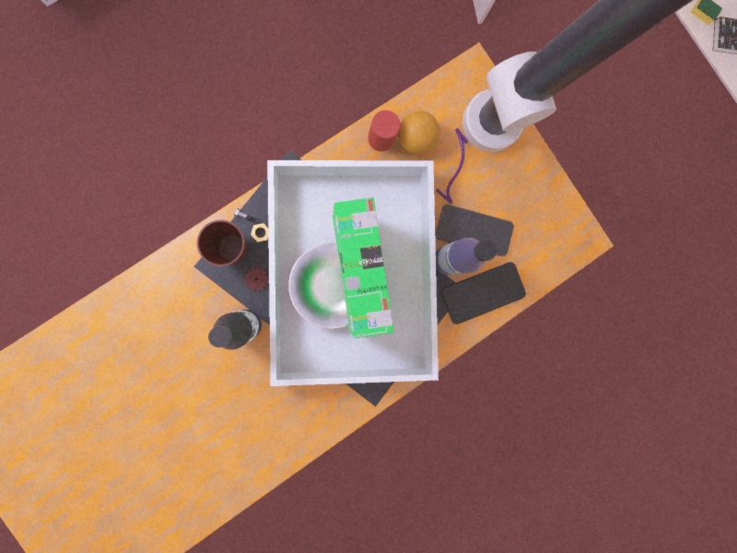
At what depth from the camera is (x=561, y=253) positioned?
97.9cm

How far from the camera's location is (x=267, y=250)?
925 mm

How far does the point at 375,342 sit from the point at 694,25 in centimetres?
194.5

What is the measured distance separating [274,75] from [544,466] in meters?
1.76

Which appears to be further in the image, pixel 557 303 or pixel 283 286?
pixel 557 303

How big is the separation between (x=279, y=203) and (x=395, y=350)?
0.36 m

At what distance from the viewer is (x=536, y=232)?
975mm

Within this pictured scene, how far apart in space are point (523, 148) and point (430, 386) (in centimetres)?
104.0

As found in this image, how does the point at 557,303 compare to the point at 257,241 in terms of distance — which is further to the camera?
the point at 557,303

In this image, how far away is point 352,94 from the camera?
1776mm

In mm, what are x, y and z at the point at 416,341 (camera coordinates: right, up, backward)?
(95, -127, -943)

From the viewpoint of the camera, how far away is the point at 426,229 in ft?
2.97

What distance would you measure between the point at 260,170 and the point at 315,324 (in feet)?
3.33

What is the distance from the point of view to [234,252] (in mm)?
915

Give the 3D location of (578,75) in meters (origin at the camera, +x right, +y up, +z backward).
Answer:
(0.304, 0.292, -0.696)

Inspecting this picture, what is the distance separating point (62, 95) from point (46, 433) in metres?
1.32

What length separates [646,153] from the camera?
6.142 ft

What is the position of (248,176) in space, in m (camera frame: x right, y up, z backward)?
(-0.434, 0.361, -1.734)

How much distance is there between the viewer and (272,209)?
0.85 metres

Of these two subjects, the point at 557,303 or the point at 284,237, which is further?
the point at 557,303

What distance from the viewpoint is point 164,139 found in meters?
1.71
